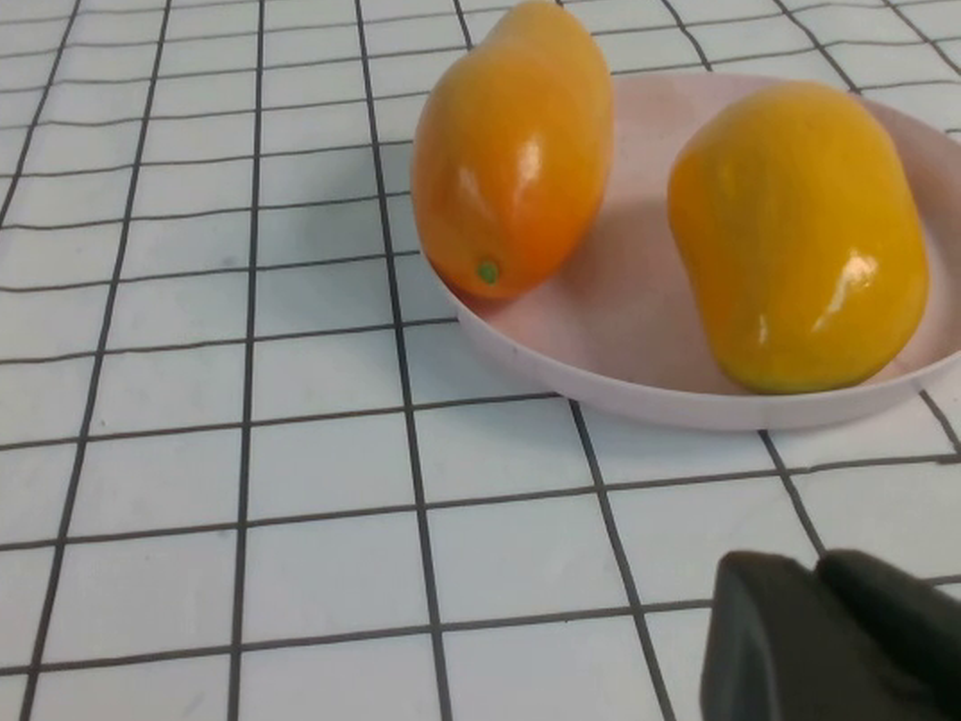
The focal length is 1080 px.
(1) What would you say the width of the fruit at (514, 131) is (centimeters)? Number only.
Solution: 5.9
